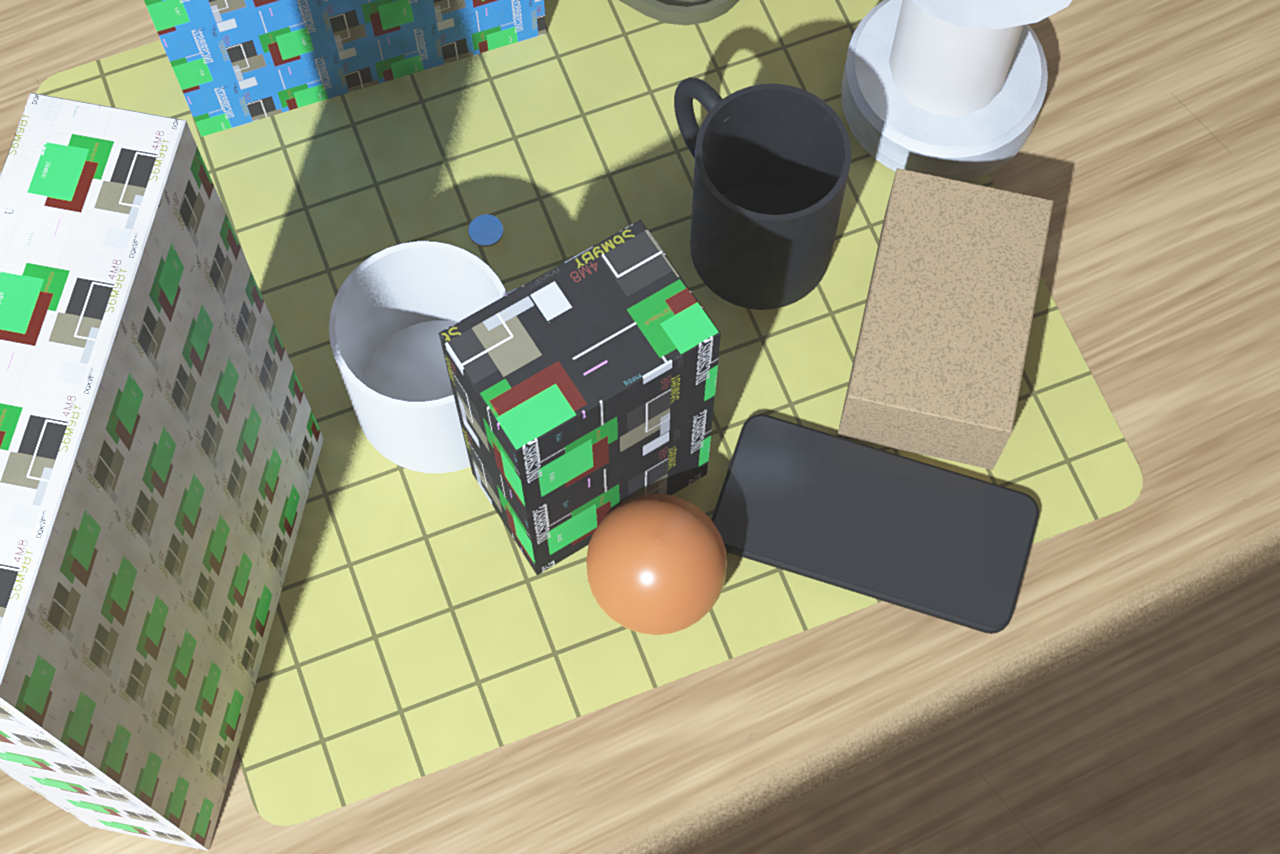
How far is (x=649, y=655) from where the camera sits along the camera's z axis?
917 mm

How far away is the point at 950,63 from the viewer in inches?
37.01

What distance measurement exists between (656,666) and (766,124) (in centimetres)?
27.4

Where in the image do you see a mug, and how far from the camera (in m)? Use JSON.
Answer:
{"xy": [768, 174], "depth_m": 0.995}

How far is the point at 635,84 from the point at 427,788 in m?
0.395

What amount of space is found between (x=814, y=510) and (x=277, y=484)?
10.25 inches

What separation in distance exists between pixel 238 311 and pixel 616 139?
31.1cm

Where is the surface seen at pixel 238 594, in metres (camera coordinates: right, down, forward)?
(-0.180, 0.075, 0.851)

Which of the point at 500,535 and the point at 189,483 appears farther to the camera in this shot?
the point at 500,535

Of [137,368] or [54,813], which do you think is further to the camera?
[54,813]

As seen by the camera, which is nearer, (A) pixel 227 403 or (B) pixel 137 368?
(B) pixel 137 368

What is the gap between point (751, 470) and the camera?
94.3 cm

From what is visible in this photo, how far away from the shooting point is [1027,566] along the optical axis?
36.77 inches

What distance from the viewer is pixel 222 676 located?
850 millimetres

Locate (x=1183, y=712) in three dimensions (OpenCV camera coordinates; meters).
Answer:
(0.260, 0.137, 0.908)

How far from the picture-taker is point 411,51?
101.5 centimetres

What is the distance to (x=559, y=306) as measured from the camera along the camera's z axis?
79.3cm

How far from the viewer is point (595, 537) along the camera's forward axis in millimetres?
889
